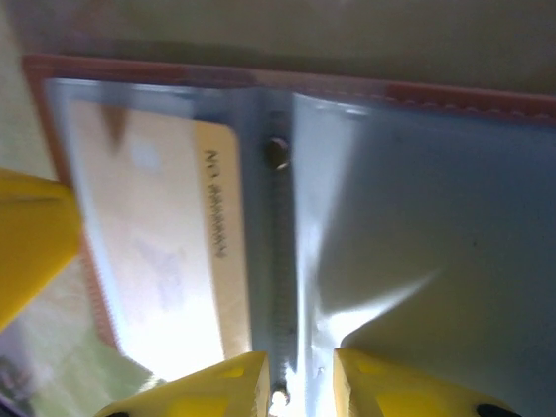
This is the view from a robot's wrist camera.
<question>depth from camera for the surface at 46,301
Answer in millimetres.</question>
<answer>Around 188 mm.</answer>
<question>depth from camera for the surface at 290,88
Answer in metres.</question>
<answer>It's roughly 0.075 m from the lens.</answer>
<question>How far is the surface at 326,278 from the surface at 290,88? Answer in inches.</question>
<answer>Roughly 1.6 in.</answer>
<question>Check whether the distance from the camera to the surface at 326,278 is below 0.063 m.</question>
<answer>no</answer>
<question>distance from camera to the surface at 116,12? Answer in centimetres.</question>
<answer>9.2 cm or so.</answer>
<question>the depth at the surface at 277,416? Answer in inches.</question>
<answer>Estimated at 4.7 in.</answer>
